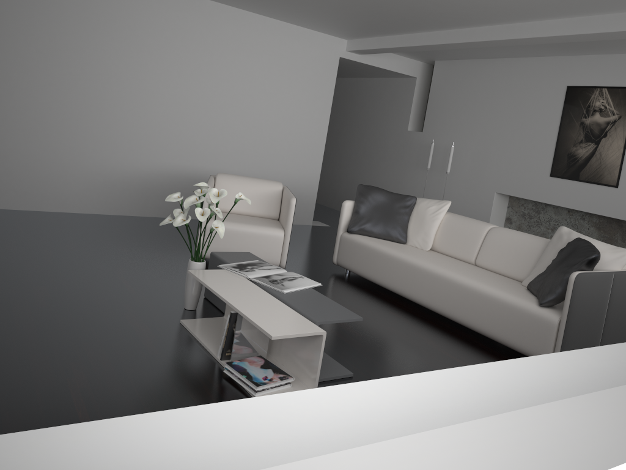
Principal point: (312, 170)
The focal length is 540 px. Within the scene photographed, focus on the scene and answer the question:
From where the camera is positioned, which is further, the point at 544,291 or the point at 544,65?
the point at 544,65

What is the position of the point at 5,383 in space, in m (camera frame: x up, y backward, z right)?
(-0.87, -2.20, -1.26)

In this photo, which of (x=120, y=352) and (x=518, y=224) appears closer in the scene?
(x=120, y=352)

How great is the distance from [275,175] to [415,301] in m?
3.12

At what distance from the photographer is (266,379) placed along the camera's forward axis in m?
2.50

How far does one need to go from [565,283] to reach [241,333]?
78.6 inches

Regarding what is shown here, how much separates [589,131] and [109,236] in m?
4.87

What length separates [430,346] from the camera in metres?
3.41

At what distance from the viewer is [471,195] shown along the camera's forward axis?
6.80 metres

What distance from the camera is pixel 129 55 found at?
18.6 ft

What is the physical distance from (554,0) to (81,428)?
4378 millimetres

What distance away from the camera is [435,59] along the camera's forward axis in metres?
7.43

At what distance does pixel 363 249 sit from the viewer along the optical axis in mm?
4629

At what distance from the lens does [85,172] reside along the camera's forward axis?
18.4ft

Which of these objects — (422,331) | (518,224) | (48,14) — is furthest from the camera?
(518,224)

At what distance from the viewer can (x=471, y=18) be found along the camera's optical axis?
5.00 meters

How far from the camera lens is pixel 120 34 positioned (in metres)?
5.59

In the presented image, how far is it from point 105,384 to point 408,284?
2474 millimetres

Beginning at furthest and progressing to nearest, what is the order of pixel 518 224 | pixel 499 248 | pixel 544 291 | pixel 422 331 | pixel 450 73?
1. pixel 450 73
2. pixel 518 224
3. pixel 499 248
4. pixel 422 331
5. pixel 544 291

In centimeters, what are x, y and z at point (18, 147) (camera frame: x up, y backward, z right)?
(22, -523, -287)

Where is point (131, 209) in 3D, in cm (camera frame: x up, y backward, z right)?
(-43, -590, -199)

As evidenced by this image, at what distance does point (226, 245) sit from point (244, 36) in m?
2.91

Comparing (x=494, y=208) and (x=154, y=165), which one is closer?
(x=154, y=165)
